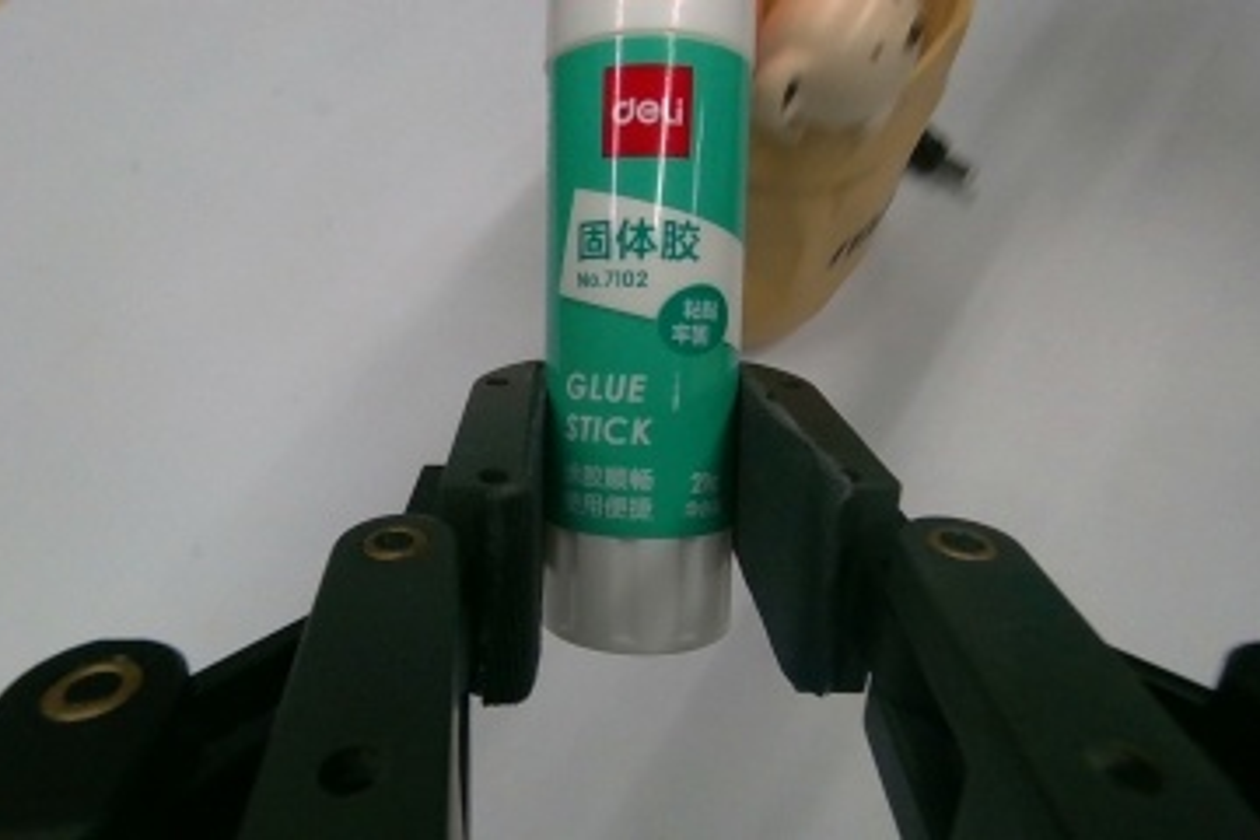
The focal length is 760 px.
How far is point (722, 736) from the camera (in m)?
0.168
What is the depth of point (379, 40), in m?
0.269
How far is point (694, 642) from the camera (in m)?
0.089
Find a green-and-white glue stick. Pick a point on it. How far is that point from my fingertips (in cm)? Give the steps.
Where the fingertips would meet: pixel (655, 434), depth ≈ 11.2 cm
Green-and-white glue stick: pixel (652, 57), depth ≈ 7.7 cm
Forward = object depth - fingertip depth = 7.7 - 11.2 = -3.5 cm
Right of the fingertips ≈ -0.3 cm
Down from the fingertips ≈ -3.9 cm
Straight-line distance = √(forward² + right² + down²) = √((-3.5)² + (-0.3)² + (-3.9)²) = 5.2 cm
